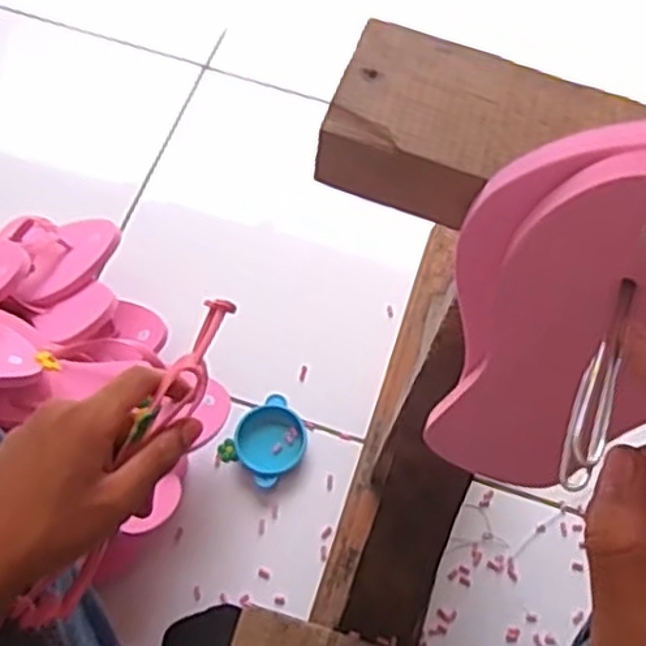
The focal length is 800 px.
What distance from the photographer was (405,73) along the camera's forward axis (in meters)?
0.29

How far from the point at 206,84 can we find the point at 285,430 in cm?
44.7

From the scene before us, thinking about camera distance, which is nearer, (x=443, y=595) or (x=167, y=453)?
(x=167, y=453)

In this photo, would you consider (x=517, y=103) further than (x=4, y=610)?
No

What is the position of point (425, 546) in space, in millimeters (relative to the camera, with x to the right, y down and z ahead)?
(76, 167, 597)

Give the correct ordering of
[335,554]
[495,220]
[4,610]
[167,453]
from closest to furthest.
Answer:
[495,220]
[4,610]
[167,453]
[335,554]

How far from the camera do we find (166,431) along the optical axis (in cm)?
43.1

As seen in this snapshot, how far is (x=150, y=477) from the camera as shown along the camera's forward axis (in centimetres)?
42.2

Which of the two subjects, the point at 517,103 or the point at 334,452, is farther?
the point at 334,452

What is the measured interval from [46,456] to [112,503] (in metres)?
0.04

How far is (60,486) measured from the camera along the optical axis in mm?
392

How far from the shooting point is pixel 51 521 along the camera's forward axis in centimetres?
38.9

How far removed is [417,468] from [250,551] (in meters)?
0.27

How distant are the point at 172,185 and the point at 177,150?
4.5 cm

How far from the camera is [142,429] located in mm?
430

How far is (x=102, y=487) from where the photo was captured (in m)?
0.40

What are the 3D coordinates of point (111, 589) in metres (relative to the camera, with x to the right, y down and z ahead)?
(-0.194, 0.245, 0.746)

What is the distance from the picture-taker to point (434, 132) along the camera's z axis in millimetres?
285

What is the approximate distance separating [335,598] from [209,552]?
0.14 meters

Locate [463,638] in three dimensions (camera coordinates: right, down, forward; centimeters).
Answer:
(12.9, 29.1, 73.8)

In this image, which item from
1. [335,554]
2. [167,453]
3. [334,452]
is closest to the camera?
[167,453]

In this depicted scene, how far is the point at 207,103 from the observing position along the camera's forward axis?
0.97 m

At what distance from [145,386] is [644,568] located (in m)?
0.28
